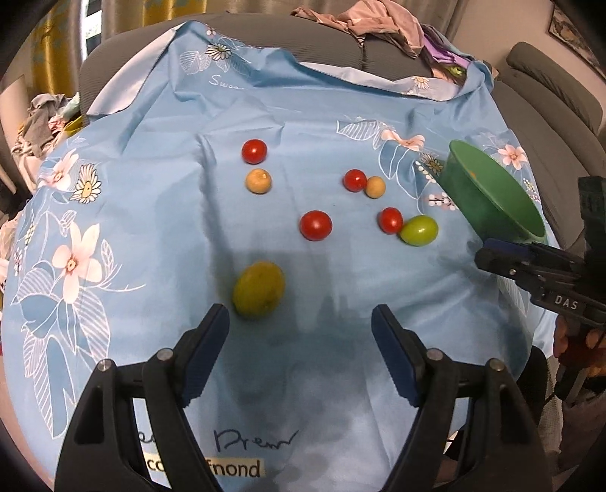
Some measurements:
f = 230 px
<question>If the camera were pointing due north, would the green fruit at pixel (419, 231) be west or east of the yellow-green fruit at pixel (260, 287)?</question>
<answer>East</answer>
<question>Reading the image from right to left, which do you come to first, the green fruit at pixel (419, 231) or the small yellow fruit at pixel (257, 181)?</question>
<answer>The green fruit</answer>
